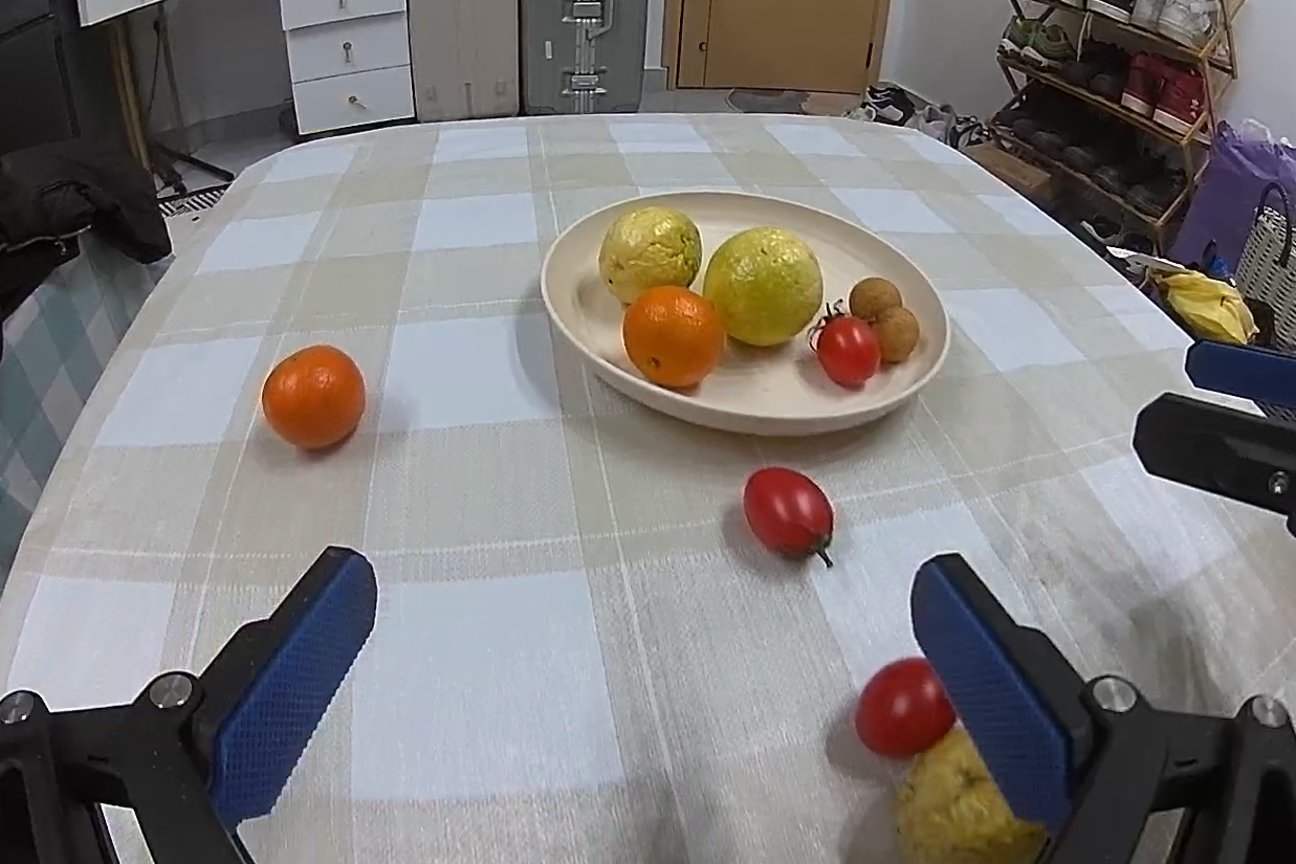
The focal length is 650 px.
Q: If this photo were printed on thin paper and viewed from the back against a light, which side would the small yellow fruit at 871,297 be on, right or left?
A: left
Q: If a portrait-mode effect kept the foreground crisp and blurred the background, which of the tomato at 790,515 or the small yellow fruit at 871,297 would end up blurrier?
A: the small yellow fruit
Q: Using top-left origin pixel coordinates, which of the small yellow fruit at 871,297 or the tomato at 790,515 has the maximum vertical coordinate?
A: the tomato
